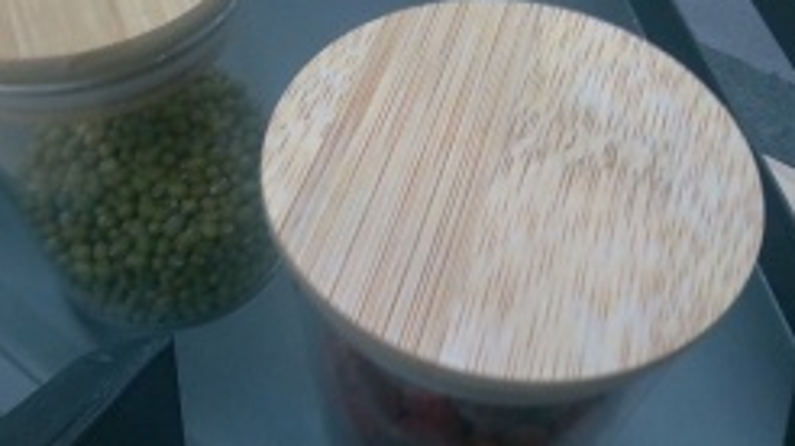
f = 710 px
(1) If a divider is placed between the bamboo-lidded jar at 53,24 and the wooden lid at 512,179, on which side of it in the image does the bamboo-lidded jar at 53,24 end up, left or right? Format: JSON
Solution: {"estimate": "left"}
(2) Would turning the camera to the right make the bamboo-lidded jar at 53,24 drift toward the edge of the frame? Format: JSON
Solution: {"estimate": "yes"}
(3) If the photo is rotated 90 degrees clockwise, which ends up farther right: the bamboo-lidded jar at 53,24 or the wooden lid at 512,179? Format: JSON
Solution: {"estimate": "the bamboo-lidded jar"}
